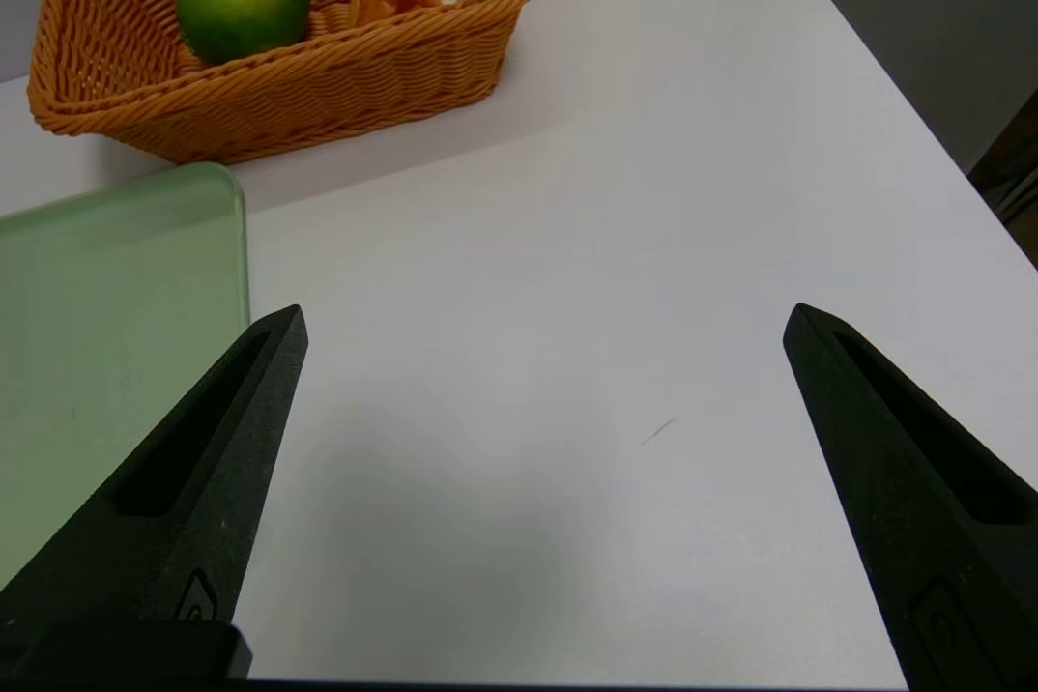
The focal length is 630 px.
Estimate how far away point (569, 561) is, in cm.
27.9
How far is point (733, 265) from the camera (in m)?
0.333
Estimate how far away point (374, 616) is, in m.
0.280
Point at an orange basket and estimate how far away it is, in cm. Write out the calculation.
Location: (374, 75)
Edge pixels: (29, 81), (496, 81)
Size in the image = 496 - 29 = 467 px
Real size ~ 26.7 cm
Depth = focal length * real size / size in the image = 630 * 26.7 / 467 = 36.0 cm
